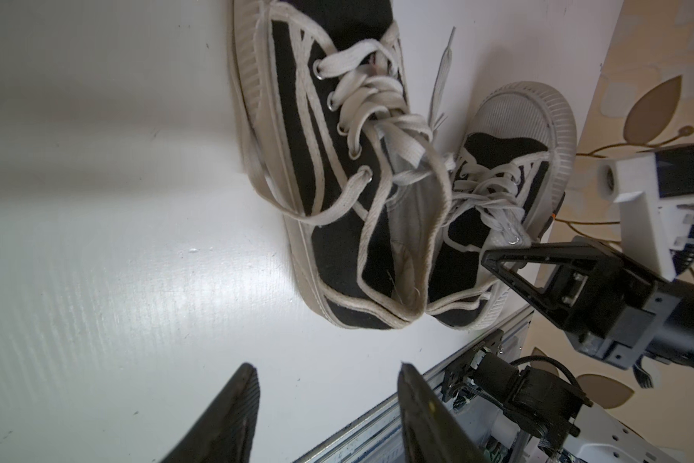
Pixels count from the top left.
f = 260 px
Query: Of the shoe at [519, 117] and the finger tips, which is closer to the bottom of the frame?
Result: The finger tips are closer to the bottom edge than the shoe at [519, 117].
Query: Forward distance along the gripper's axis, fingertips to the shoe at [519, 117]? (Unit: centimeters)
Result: 19.8cm from the fingertips.
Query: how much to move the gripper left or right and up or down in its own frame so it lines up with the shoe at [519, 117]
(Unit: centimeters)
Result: You'd move 17.9cm right and 6.8cm up.
